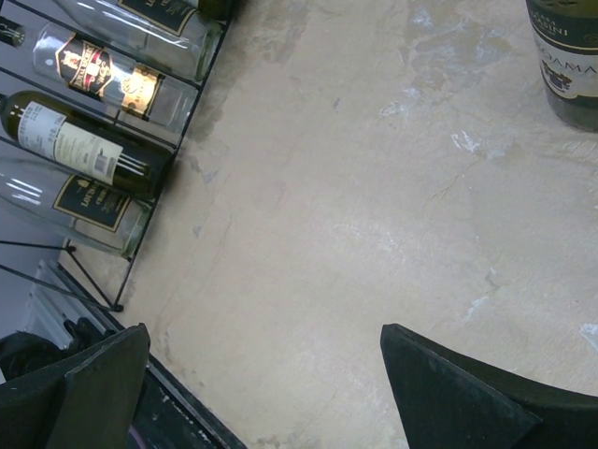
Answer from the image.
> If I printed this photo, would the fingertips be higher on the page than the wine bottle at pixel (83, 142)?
No.
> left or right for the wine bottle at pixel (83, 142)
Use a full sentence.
To bring the tool in line with the wine bottle at pixel (83, 142), nudge it left.
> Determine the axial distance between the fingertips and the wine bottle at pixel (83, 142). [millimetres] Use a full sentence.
For the fingertips to be even with the wine bottle at pixel (83, 142), the arm must advance 363 millimetres.
